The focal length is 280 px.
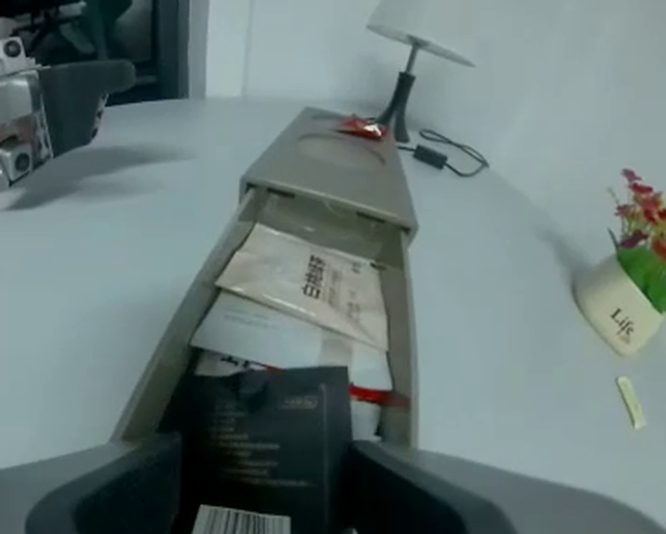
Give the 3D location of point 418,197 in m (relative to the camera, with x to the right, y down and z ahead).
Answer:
(0.121, -0.097, 0.398)

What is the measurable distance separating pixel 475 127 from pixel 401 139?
0.934ft

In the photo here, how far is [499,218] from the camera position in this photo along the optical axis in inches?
17.66

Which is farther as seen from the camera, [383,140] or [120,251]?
[383,140]

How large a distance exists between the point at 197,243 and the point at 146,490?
19.3cm

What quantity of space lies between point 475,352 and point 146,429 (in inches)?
9.19

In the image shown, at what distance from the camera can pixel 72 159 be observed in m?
0.27

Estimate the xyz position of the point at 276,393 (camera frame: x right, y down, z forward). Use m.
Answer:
(-0.023, 0.054, 0.110)

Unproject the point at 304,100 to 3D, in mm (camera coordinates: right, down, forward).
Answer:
(-58, -449, 704)

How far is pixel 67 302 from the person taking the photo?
5.34 inches

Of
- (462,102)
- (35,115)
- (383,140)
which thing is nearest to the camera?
(35,115)

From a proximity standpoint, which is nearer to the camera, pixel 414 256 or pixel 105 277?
pixel 105 277

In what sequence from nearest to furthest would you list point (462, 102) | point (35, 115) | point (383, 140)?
point (35, 115) → point (383, 140) → point (462, 102)

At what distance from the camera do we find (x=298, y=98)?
713 millimetres

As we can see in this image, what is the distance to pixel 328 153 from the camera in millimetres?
231

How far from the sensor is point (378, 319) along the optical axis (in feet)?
0.54

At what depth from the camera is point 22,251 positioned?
0.15 meters

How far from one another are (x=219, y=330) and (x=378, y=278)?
119 mm

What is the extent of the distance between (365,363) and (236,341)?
6.5 centimetres

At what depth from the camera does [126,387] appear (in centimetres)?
11.5

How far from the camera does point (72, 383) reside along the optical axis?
10.3 cm

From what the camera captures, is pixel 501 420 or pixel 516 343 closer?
pixel 501 420

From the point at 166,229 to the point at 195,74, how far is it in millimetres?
685
